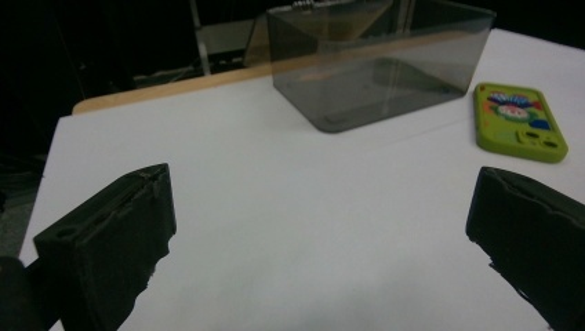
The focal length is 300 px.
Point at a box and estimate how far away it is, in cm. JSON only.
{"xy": [374, 58], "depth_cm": 29.6}
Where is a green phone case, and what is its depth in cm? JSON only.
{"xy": [516, 127], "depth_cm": 31.5}
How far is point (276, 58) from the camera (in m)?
0.390
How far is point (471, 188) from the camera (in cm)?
26.2
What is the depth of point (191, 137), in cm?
33.6
